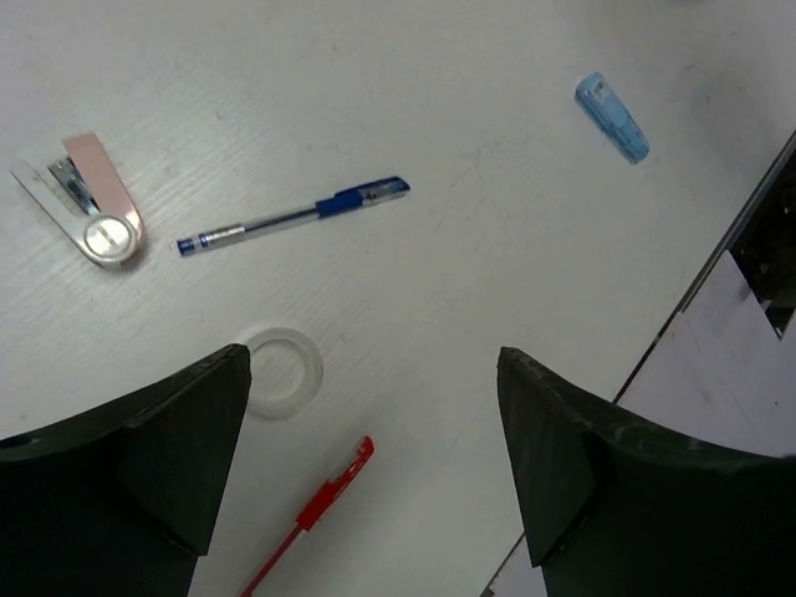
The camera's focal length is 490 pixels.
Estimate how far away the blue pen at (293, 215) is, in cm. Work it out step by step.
Real span ≈ 14.9 cm
Edge pixels: (178, 247), (407, 184)
Span in pixels = sqrt((407 - 178)^2 + (247 - 184)^2) = 238 px
Distance from the camera = focal length * real span / span in pixels = 490 * 14.9 / 238 = 30.7 cm
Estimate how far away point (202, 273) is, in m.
0.279
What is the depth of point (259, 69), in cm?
29.6
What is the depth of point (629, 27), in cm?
42.6
